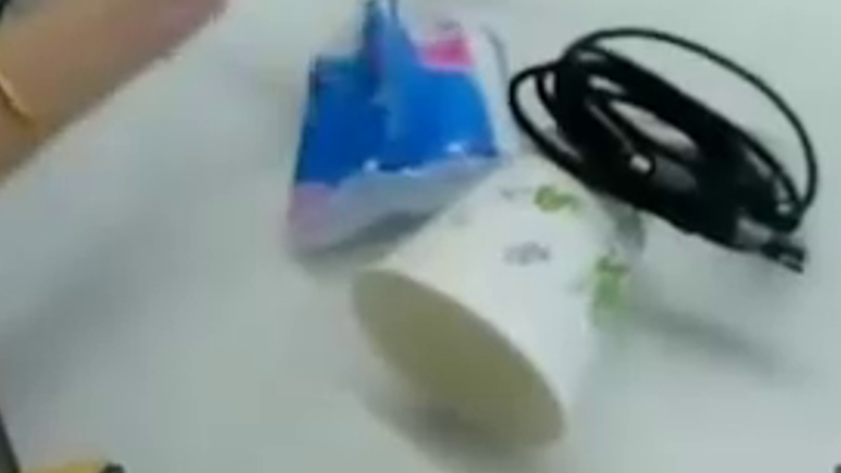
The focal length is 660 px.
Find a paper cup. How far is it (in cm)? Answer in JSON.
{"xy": [483, 310], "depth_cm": 15.2}
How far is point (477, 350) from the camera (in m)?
0.16
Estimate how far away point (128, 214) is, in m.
0.34
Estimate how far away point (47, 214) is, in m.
0.36
